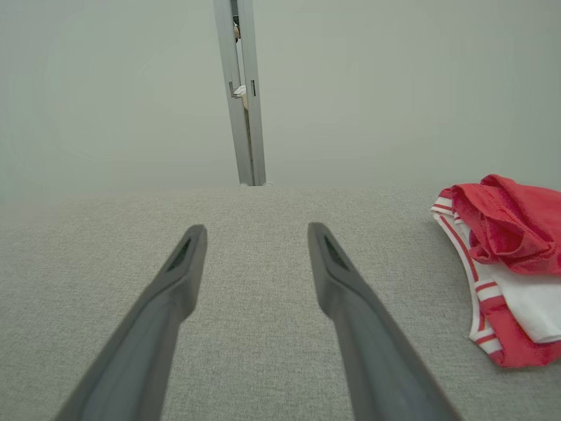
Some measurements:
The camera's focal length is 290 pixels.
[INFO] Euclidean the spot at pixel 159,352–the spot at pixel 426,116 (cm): 75
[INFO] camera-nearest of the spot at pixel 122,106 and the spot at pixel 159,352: spot at pixel 159,352
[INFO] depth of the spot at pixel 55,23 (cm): 60
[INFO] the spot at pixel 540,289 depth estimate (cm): 21
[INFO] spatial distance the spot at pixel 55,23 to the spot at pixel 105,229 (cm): 61
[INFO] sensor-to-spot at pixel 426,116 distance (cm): 68
